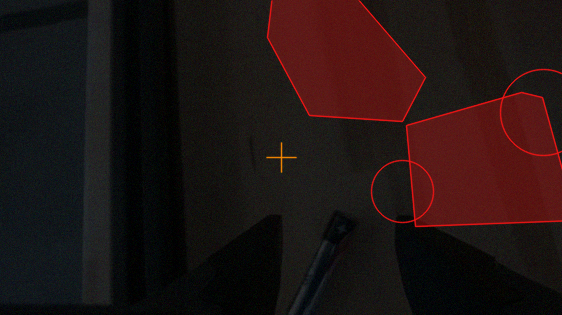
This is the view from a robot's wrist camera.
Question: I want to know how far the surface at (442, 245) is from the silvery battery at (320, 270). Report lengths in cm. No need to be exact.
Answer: 6 cm.

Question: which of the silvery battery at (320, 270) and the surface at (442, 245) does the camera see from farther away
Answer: The silvery battery at (320, 270).

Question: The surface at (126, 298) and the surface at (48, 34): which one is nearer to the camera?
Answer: The surface at (126, 298).

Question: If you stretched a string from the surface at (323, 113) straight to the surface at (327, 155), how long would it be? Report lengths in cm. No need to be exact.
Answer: 2 cm.

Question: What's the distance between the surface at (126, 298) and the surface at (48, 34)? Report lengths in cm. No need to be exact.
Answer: 134 cm.

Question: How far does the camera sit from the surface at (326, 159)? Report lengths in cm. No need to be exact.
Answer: 15 cm.

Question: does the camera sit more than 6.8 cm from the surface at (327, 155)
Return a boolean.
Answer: True

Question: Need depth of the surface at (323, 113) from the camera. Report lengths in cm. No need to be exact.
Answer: 15 cm.

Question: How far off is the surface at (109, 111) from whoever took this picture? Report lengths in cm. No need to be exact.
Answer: 16 cm.

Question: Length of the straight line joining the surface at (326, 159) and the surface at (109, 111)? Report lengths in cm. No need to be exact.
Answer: 9 cm.

